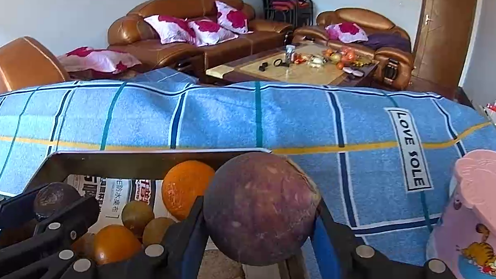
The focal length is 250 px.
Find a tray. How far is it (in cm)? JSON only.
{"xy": [150, 166], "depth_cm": 19.8}
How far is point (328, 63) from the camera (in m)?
1.687
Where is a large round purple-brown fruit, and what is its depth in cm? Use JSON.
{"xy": [259, 199], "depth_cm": 9.2}
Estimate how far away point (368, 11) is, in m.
3.095
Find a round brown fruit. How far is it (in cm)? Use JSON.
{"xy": [136, 214], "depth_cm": 15.9}
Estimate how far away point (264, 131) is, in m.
0.237
